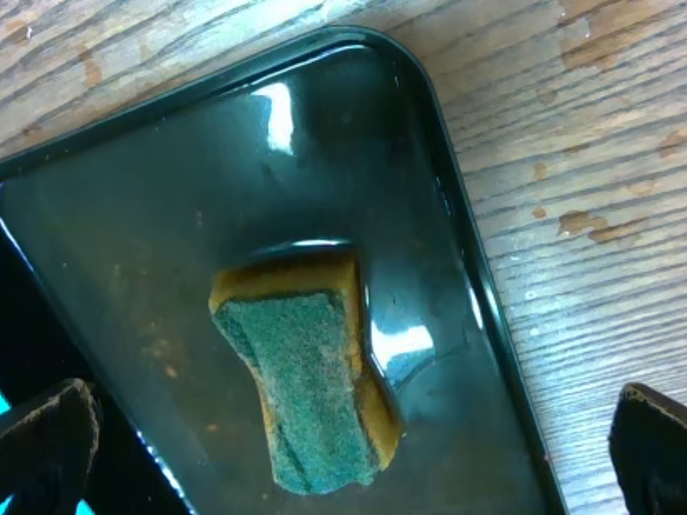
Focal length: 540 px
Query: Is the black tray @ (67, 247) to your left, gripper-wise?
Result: Yes
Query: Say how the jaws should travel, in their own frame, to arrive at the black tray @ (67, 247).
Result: Left 11.7 cm / down 3.4 cm / forward 12.3 cm
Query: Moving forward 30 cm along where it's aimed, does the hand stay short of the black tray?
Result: No
